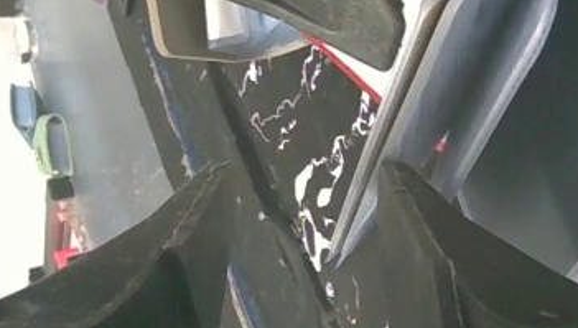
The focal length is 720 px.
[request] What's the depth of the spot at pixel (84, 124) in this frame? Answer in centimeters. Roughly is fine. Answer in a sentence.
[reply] The spot at pixel (84, 124) appears at a camera distance of 77cm.
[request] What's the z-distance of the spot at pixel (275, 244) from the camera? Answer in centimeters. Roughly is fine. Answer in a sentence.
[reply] The spot at pixel (275, 244) has a depth from the camera of 37cm.
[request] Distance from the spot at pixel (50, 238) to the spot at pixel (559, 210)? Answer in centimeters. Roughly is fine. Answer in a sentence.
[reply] The spot at pixel (559, 210) and the spot at pixel (50, 238) are 96cm apart.
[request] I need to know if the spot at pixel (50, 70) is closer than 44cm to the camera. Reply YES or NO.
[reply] NO
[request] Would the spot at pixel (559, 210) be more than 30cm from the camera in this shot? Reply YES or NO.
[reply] NO
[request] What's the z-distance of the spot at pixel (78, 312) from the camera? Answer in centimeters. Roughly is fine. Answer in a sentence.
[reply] Along the camera's viewing axis, the spot at pixel (78, 312) is 8cm out.
